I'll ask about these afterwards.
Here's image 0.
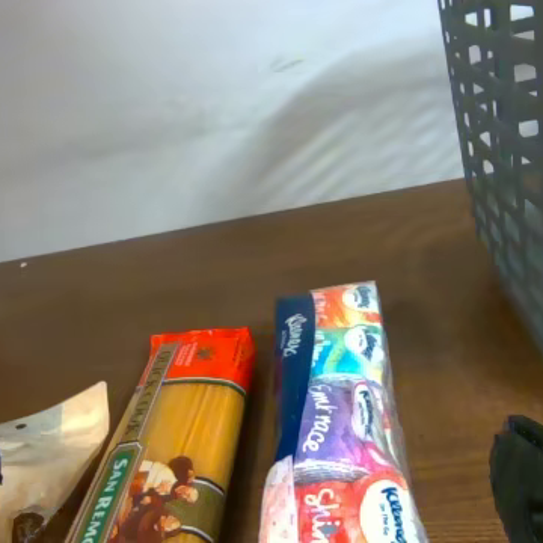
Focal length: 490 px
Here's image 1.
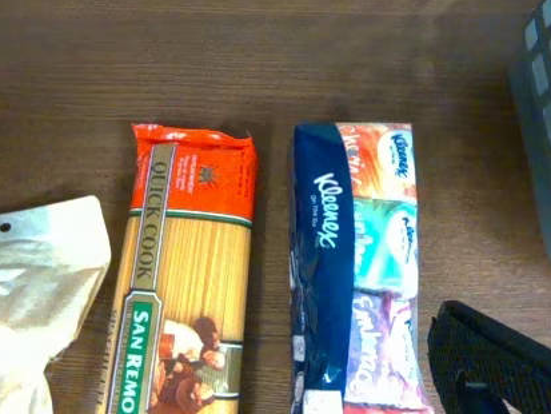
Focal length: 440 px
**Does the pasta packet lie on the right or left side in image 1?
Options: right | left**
left

